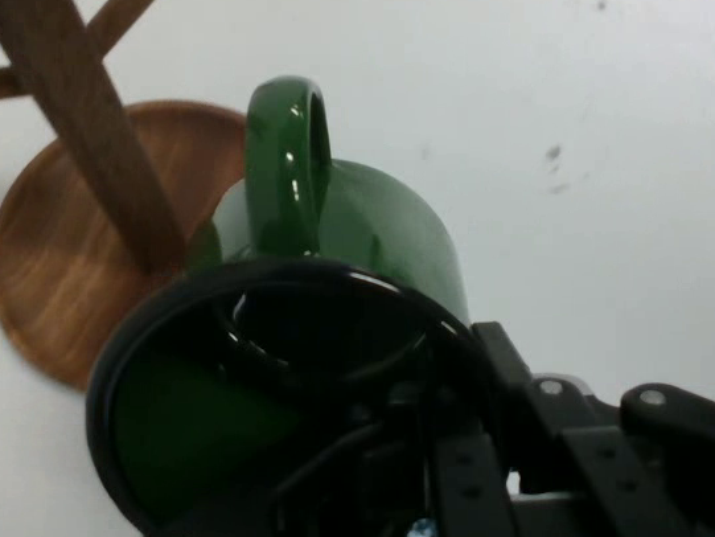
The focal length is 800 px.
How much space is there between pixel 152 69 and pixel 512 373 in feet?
0.975

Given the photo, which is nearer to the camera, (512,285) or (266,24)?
(512,285)

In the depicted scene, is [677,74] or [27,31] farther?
[677,74]

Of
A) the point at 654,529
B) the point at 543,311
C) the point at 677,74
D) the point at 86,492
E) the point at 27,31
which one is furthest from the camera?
the point at 677,74

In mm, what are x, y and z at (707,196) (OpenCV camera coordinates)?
(161, -33, 375)

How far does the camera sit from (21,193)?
1.206 feet

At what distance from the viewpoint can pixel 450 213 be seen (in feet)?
1.205

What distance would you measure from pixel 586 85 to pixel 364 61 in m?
0.110

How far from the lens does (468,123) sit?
38.8cm

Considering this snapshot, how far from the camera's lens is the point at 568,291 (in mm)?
353

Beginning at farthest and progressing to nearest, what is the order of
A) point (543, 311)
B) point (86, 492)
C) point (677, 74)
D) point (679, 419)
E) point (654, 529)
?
point (677, 74)
point (543, 311)
point (86, 492)
point (679, 419)
point (654, 529)

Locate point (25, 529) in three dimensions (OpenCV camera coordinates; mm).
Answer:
(-127, 100, 305)

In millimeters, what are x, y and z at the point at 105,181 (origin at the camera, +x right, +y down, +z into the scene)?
(-90, -31, 284)

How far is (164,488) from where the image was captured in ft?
0.597

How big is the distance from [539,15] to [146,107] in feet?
0.671

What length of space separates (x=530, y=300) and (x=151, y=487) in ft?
0.696

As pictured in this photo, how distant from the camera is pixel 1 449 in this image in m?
0.317

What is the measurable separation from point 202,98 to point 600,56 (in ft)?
0.653

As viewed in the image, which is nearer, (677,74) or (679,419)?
(679,419)

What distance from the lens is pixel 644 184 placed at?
0.377 metres

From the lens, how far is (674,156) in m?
0.383

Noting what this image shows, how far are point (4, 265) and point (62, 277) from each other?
2.6 centimetres

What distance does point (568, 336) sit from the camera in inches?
13.54
